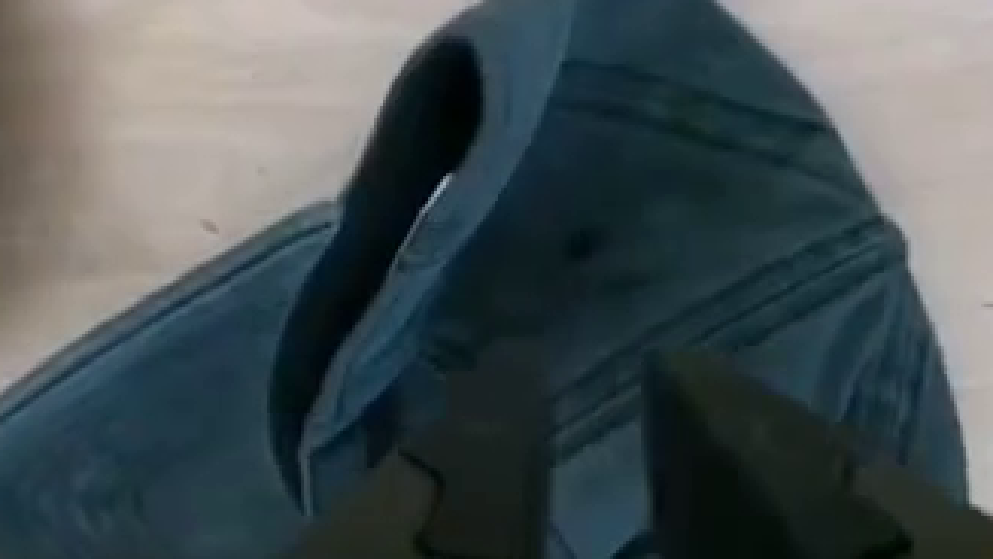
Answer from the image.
Operator: What's the spacing between the jaw tips and the dark cap seen at (584,250)? I need it in inches. Reply in plain English.
Robot: 4.5 inches.
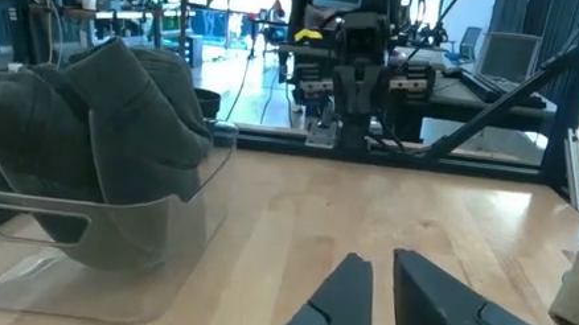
Operator: What's the spacing between the jaw tips and the dark grey hat seen at (97,102)? I need it in inches. Reply in plain English.
Robot: 11.7 inches.
